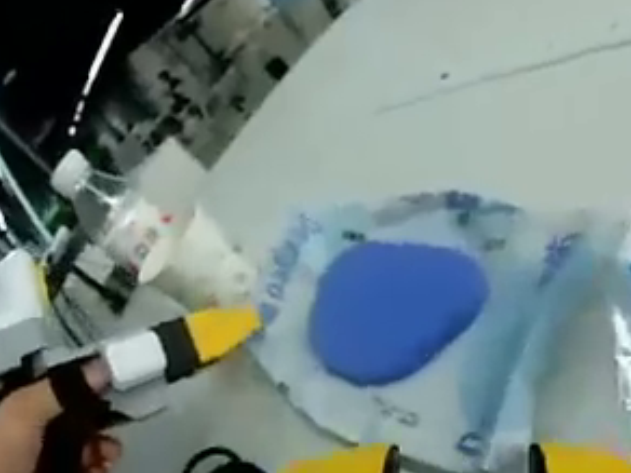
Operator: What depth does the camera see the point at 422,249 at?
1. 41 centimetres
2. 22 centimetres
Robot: 2
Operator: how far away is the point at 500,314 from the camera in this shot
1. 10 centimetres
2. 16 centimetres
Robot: 2
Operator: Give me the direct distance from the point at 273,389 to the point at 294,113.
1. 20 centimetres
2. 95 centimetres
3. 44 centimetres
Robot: 3
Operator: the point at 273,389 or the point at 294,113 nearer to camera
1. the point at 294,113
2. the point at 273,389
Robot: 2
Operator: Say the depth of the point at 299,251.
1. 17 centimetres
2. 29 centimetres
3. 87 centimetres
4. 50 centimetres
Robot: 2
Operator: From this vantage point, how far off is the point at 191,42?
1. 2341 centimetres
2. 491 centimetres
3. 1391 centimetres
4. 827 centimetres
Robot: 2
